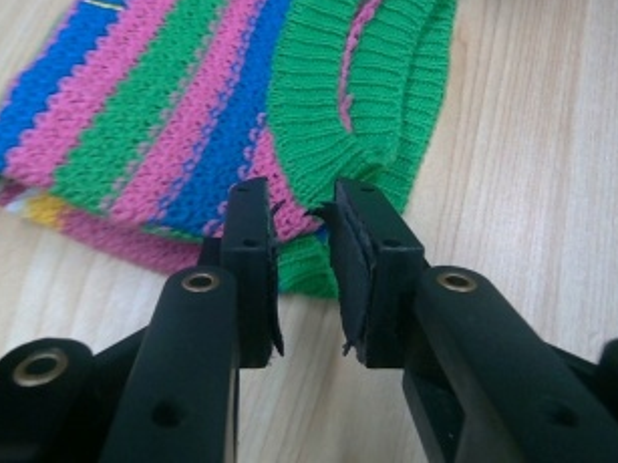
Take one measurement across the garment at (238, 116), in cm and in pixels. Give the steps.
True size ≈ 13.5 cm
Opposite edges: (12, 84), (426, 144)
Size in the image = √((426 − 12)² + (144 − 84)²) = 418 px
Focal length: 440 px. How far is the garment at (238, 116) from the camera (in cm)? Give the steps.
Depth = focal length × true size ÷ size in the image = 440 × 13.5 ÷ 418 = 14.2 cm
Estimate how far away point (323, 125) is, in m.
0.134
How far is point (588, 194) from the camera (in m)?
0.126
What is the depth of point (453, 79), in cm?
14.9
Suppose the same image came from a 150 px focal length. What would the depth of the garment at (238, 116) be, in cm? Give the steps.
Depth = focal length × true size ÷ size in the image = 150 × 13.5 ÷ 418 = 4.8 cm
